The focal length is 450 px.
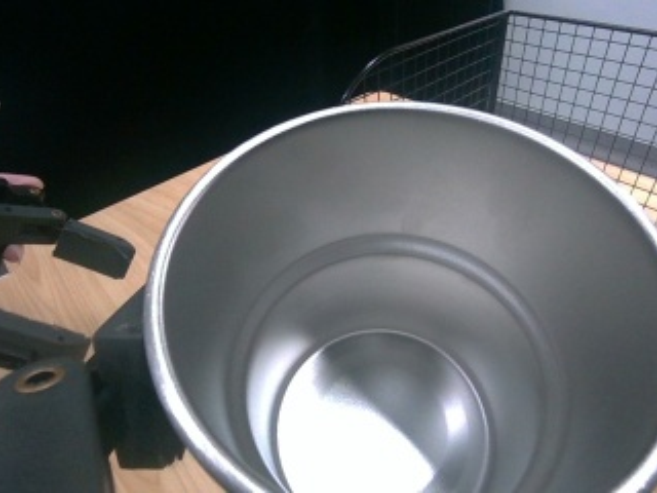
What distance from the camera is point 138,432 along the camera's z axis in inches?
2.77

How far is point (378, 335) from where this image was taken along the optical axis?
117mm

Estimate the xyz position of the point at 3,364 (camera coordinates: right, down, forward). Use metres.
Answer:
(-0.140, 0.051, 0.199)

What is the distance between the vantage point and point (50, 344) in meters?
0.196

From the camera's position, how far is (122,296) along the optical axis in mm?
377

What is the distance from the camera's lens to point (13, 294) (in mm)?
391

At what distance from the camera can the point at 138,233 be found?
0.444 meters

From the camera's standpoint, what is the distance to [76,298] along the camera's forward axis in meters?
0.380

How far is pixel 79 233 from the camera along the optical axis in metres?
0.268

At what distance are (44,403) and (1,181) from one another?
0.262m

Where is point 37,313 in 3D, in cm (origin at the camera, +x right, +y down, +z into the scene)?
(-23.3, 5.4, 37.2)

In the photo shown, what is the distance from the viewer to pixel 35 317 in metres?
0.368

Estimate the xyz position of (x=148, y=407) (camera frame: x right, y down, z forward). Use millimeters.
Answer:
(-27, 24, 69)
